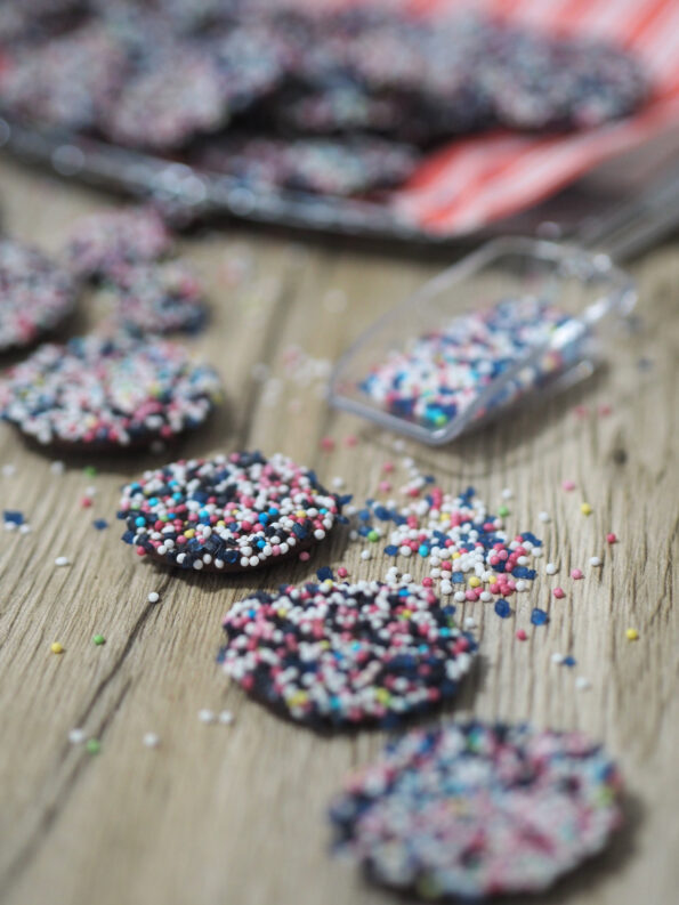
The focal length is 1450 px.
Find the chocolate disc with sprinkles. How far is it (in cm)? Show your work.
Pixel: (479, 809)
Opposite edges: (336, 827), (619, 793)
Size in pixels = sqrt((619 - 336)^2 + (827 - 793)^2) = 285 px
Actual size ≈ 4.1 cm
Depth = focal length * actual size / size in pixels = 1450 * 4.1 / 285 = 20.9 cm
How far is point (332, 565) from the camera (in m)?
0.27
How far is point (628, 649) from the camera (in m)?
0.24
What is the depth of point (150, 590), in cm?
26.0
